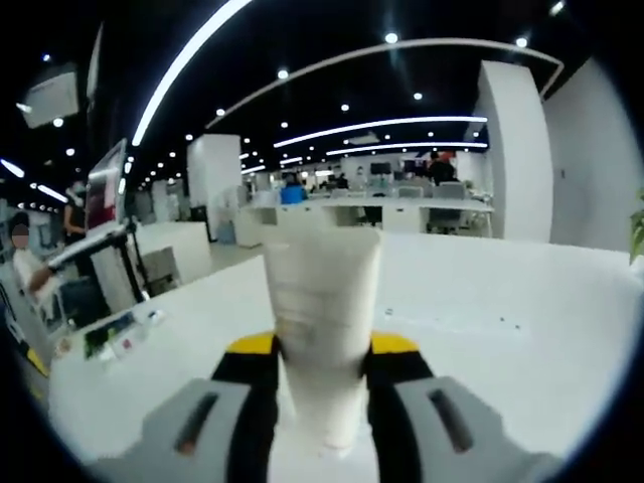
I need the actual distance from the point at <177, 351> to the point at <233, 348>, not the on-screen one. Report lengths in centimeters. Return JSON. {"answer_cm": 25.7}
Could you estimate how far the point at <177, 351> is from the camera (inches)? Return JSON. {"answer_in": 9.0}
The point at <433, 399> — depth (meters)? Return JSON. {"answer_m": 0.045}
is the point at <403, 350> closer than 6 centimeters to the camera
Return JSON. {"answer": false}
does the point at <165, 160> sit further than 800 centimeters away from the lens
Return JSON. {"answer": false}
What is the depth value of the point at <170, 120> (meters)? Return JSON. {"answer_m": 2.906}
